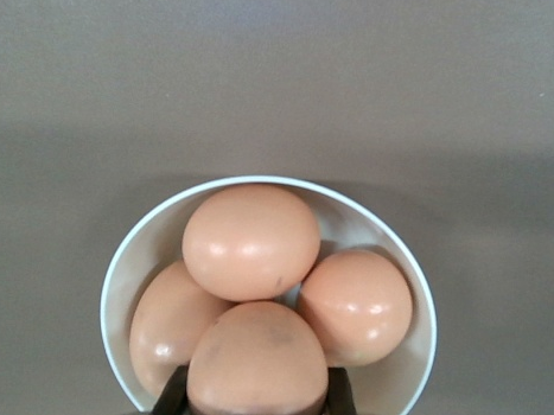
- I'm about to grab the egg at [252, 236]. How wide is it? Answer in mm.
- 47 mm, roughly.
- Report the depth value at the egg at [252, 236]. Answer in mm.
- Close to 147 mm.
